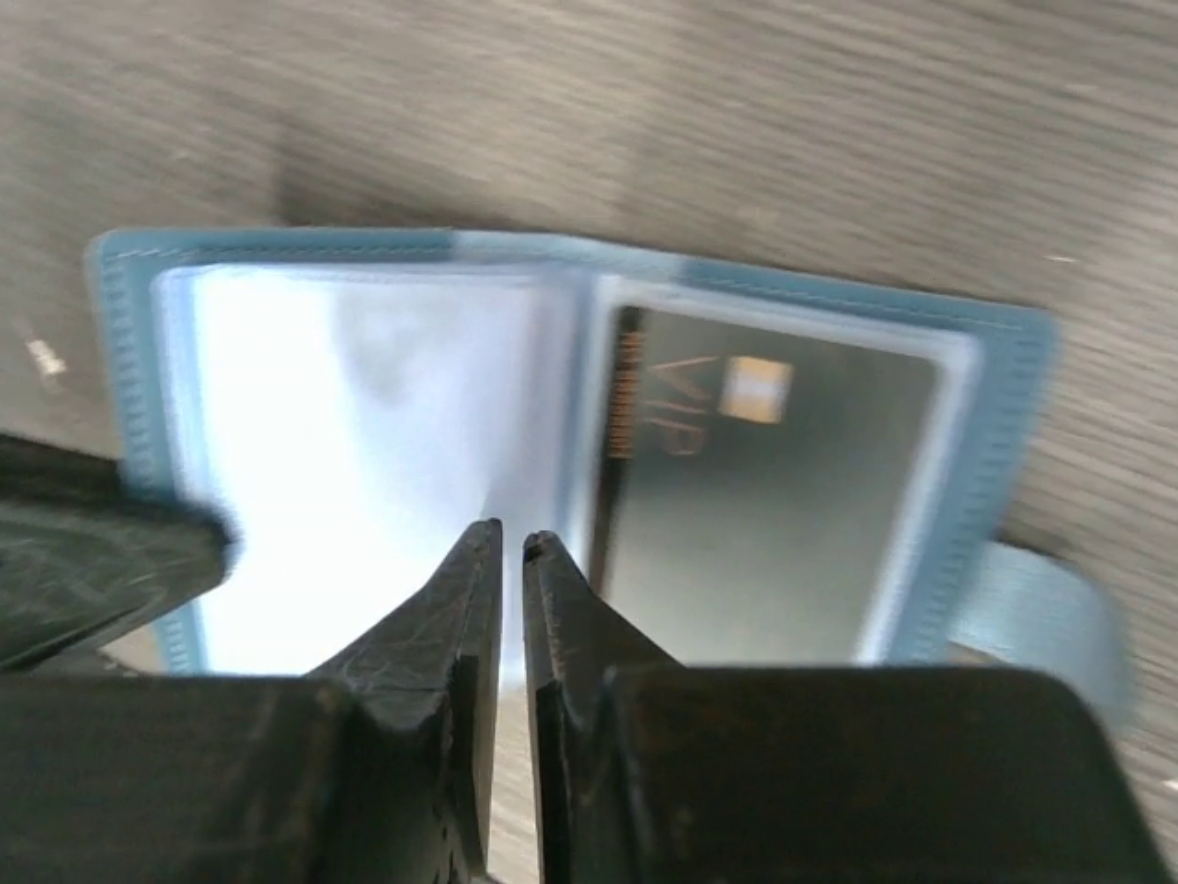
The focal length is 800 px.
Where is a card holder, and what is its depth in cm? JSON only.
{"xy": [961, 603], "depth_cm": 13.9}
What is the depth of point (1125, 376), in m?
0.120
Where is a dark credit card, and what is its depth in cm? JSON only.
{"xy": [766, 422], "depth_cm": 13.8}
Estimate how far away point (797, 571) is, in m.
0.146
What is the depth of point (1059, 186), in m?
0.114
